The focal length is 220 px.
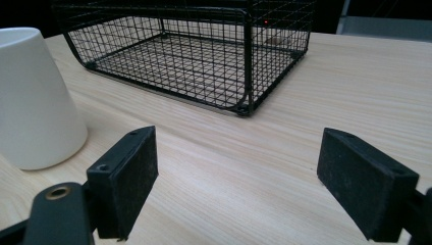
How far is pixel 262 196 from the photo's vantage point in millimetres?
161

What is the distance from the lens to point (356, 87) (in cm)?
27.4

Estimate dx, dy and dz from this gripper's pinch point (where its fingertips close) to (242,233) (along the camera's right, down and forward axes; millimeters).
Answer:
(8, 64, 28)

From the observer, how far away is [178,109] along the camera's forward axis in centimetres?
25.9

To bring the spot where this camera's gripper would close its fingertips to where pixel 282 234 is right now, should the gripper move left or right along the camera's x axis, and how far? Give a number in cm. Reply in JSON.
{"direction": "right", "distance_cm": 3.3}

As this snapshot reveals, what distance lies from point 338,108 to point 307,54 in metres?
0.158

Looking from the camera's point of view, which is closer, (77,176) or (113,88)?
(77,176)

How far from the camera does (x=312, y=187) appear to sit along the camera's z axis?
164 mm

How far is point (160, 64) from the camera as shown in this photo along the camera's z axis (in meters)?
0.367

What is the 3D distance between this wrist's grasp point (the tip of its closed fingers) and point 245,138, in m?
0.102

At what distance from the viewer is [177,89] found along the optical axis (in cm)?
29.3

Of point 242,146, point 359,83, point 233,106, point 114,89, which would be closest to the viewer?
point 242,146

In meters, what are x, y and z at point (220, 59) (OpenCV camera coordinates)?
(0.008, -0.104, 0.370)

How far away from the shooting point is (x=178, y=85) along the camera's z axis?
0.305m

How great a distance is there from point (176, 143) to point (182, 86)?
114mm

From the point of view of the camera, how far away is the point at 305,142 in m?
0.203

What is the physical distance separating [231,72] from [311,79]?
110mm

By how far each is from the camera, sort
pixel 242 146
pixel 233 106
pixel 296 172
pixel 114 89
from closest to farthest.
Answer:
pixel 296 172, pixel 242 146, pixel 233 106, pixel 114 89

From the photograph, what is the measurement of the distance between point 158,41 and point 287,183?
0.405 metres

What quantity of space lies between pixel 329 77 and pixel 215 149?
200mm

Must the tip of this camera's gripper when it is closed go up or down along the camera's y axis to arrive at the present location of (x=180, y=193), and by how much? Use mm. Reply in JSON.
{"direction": "down", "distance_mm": 47}

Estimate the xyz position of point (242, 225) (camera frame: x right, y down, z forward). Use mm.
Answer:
(18, 68, 144)

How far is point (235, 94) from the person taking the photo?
276mm

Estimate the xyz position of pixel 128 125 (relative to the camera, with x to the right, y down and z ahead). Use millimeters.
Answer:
(-94, 3, 241)

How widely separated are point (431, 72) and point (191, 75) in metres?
0.323

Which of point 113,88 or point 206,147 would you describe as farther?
point 113,88
